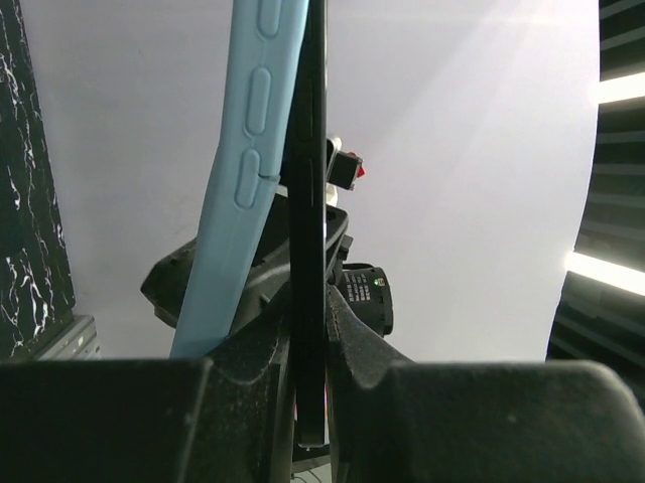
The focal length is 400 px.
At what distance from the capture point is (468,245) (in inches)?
30.28

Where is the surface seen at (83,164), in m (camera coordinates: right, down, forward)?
(-0.387, -0.134, 0.652)

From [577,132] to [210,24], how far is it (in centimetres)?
69.9

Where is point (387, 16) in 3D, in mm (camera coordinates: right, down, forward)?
(120, -380, 650)

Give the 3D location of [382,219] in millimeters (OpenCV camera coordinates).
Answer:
(125, -46, 733)

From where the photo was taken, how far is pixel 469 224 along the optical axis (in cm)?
75.9

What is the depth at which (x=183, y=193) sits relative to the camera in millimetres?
693

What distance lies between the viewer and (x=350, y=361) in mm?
76

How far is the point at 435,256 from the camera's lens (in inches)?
30.14

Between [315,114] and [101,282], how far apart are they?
2.358 ft

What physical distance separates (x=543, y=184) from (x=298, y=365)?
2.636ft

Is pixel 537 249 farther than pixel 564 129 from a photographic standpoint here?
Yes

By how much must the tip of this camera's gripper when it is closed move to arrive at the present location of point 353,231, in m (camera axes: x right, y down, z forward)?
(0.072, -0.042, 0.581)

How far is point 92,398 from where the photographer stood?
0.03 m

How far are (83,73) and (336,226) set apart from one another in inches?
24.23

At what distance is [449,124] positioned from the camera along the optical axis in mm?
706

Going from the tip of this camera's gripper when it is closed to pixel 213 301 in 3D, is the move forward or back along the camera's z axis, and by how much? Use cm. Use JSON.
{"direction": "back", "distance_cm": 4.8}

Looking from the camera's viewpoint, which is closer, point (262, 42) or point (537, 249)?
point (262, 42)

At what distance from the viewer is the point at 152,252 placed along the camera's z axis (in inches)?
27.64

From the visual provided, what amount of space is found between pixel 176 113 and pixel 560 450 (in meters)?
0.73

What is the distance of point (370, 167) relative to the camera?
706 mm

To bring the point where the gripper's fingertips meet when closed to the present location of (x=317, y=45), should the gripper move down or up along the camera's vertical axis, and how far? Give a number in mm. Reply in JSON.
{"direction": "up", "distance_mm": 63}

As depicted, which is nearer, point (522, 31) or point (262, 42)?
point (262, 42)

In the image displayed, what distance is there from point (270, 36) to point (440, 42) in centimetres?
69.8

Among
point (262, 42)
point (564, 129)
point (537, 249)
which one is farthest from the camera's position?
point (537, 249)

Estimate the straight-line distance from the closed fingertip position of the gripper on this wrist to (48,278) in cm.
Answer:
59.7

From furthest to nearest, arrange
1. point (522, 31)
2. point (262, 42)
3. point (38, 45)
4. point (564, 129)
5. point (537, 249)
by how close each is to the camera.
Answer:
point (537, 249), point (564, 129), point (522, 31), point (38, 45), point (262, 42)
